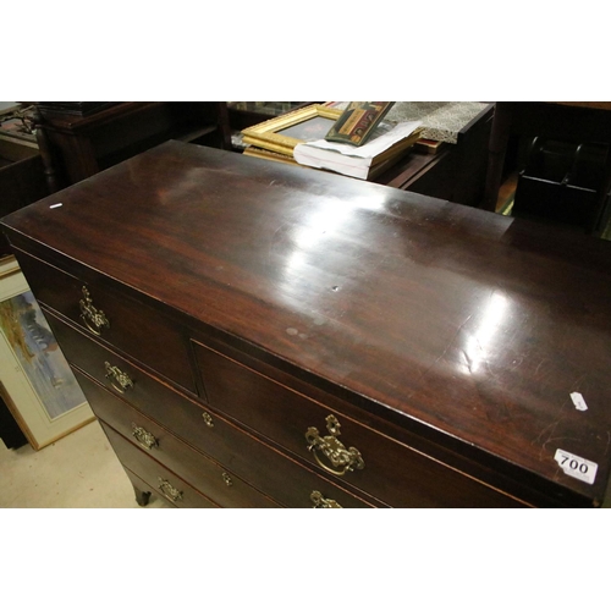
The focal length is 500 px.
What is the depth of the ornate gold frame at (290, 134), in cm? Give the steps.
Endpoints: (248, 146), (342, 110)
Actual size ≈ 24.4 cm
Apparent size = sqrt((342 - 248)^2 + (146 - 110)^2) = 101 px
Distance from the camera = focal length * actual size / apparent size = 500 * 24.4 / 101 = 120.8 cm
